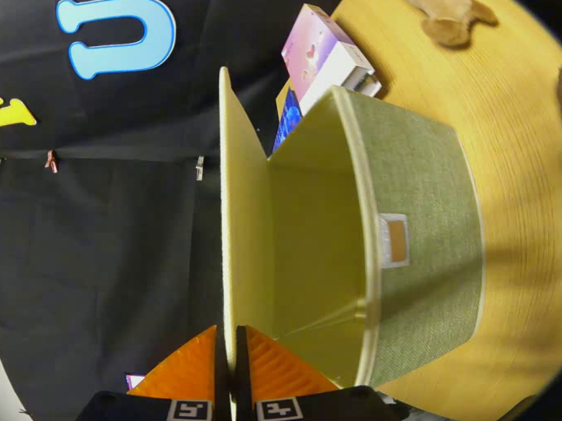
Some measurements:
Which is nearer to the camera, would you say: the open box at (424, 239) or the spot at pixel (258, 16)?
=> The open box at (424, 239)
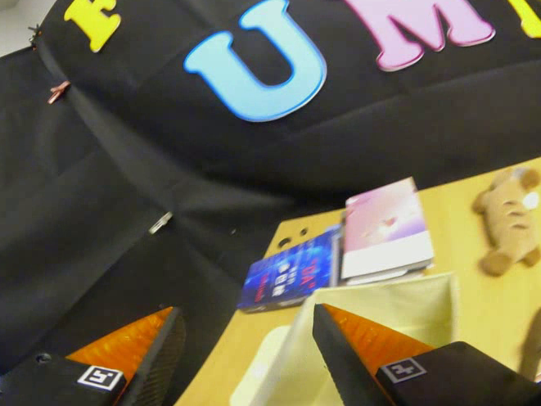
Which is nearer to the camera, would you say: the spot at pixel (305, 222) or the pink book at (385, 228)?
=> The pink book at (385, 228)
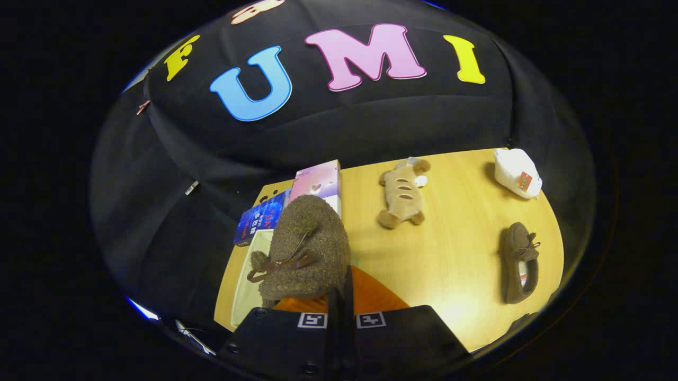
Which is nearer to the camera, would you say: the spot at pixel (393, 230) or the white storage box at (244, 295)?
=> The white storage box at (244, 295)
